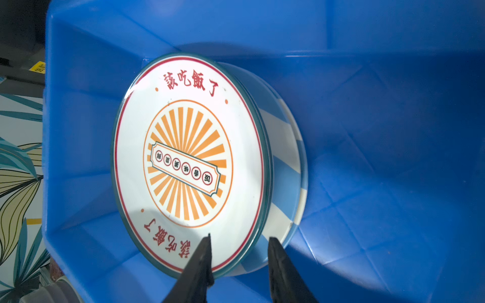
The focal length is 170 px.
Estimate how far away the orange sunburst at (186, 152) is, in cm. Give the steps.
Actual size: about 12.3 cm
Opposite edges: (183, 100), (192, 226)
Apparent size = sqrt((192 - 183)^2 + (226 - 100)^2) = 126 px
Distance = focal length * actual size / apparent size = 170 * 12.3 / 126 = 16.6 cm
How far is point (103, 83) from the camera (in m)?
0.213
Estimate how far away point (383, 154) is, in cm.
12.1
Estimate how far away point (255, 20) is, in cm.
11.2
